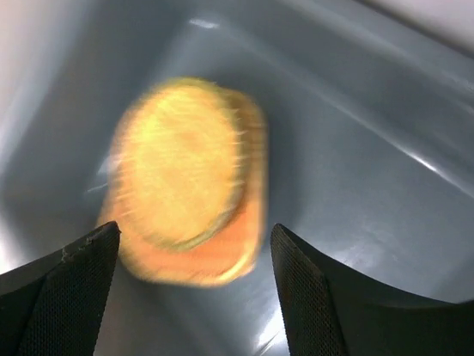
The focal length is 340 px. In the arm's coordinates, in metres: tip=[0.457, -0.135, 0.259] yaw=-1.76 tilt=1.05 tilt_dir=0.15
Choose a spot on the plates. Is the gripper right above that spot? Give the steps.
Plates: pixel (183, 177)
Where the gripper would land: (316, 223)
Gap right in the image ≈ -0.122 m
Gap up in the image ≈ 0.048 m
Image right, in the arm's axes = (cos(yaw), sin(yaw)) = (cos(-1.76), sin(-1.76)) = (-0.188, -0.982)
Image up, in the arm's axes = (-sin(yaw), cos(yaw)) = (0.982, -0.188)
Move = gap right * image right + gap up * image up = -0.122 * (-0.188, -0.982) + 0.048 * (0.982, -0.188) = (0.070, 0.111) m
New position = tip + move = (0.457, -0.135) + (0.070, 0.111) = (0.527, -0.024) m
Length of the move = sqrt(0.070^2 + 0.111^2) = 0.131 m
Lined up (within 0.02 m)? 0.131 >= 0.02, so no
